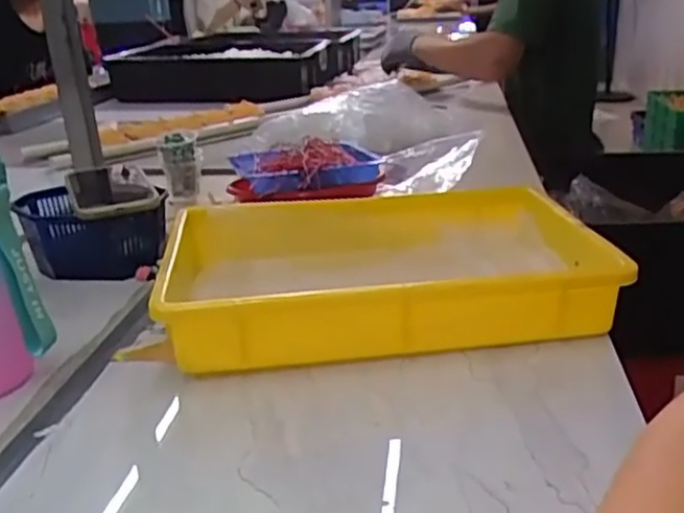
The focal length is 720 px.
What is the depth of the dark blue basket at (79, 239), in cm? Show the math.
Edge pixels: (10, 208), (166, 211)
Real size: about 16.1 cm
Size in the image = sqrt((166 - 10)^2 + (211 - 208)^2) = 156 px
Depth = focal length * real size / size in the image = 720 * 16.1 / 156 = 74.3 cm
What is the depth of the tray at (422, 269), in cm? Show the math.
Edge pixels: (149, 297), (636, 266)
Real size: about 43.5 cm
Size in the image = sqrt((636 - 149)^2 + (297 - 266)^2) = 488 px
Depth = focal length * real size / size in the image = 720 * 43.5 / 488 = 64.2 cm
